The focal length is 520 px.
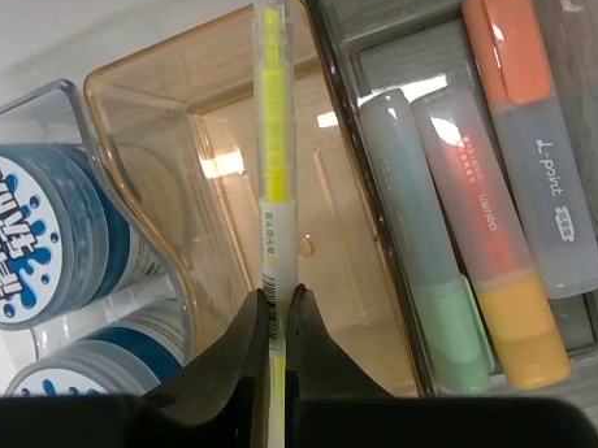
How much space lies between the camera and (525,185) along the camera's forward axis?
187 mm

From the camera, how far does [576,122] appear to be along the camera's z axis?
178mm

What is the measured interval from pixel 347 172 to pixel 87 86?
0.104 meters

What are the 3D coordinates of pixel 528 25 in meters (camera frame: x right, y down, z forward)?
(0.080, -0.069, 0.178)

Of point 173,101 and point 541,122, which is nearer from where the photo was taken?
point 541,122

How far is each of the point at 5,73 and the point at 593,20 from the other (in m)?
0.252

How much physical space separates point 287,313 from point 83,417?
3.58 inches

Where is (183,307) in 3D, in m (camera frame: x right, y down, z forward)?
(-0.043, 0.031, 0.191)

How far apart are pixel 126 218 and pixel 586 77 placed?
157 millimetres

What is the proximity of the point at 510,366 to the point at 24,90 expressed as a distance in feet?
0.826

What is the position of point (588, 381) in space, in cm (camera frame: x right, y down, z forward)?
(10.9, 5.9, 18.9)

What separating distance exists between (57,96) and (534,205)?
169 mm

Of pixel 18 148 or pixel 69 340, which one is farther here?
pixel 69 340

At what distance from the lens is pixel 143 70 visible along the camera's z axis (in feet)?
0.563

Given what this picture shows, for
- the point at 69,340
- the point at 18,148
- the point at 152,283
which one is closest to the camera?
the point at 18,148

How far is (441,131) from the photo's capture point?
0.188m

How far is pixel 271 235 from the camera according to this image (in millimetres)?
126

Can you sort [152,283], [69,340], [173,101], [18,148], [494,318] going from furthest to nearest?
1. [69,340]
2. [152,283]
3. [173,101]
4. [494,318]
5. [18,148]

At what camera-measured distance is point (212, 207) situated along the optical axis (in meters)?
0.230

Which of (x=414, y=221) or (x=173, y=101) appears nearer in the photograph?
(x=414, y=221)

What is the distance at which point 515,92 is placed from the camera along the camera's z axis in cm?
18.2

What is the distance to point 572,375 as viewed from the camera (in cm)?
19.5

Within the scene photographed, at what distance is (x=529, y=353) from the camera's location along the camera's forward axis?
0.187 meters
